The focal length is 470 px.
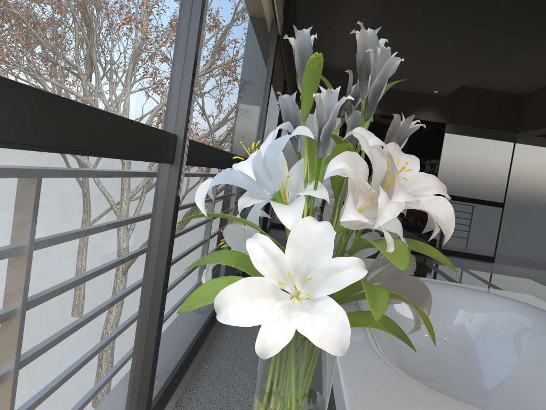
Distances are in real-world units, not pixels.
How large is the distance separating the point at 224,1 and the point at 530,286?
341 cm

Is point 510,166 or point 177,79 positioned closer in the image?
point 177,79

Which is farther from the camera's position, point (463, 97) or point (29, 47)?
point (29, 47)

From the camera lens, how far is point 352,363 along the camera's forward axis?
4.45 ft

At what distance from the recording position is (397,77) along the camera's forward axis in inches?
159

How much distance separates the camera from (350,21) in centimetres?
403

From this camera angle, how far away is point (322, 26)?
4.05m

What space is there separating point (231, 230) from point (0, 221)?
1.41 m

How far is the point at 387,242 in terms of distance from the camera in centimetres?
67

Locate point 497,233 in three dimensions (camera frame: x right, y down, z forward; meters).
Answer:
(1.92, 0.28, 4.05)

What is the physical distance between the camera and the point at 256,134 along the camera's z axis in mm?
5703

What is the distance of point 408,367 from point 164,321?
142cm

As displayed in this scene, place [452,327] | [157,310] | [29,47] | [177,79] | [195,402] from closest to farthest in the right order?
[157,310], [195,402], [452,327], [177,79], [29,47]

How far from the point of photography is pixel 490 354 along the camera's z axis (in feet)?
8.36

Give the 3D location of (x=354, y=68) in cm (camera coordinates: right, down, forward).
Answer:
(70, -113, 405)

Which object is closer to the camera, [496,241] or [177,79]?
[177,79]

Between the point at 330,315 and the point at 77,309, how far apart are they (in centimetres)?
1405

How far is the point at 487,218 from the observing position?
405 centimetres

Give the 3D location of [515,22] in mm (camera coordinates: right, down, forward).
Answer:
(2031, -1488, 3954)

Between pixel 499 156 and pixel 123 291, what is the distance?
3.19 meters

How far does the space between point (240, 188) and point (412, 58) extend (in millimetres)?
2146

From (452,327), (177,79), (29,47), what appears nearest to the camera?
(452,327)

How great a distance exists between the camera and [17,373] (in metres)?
2.98
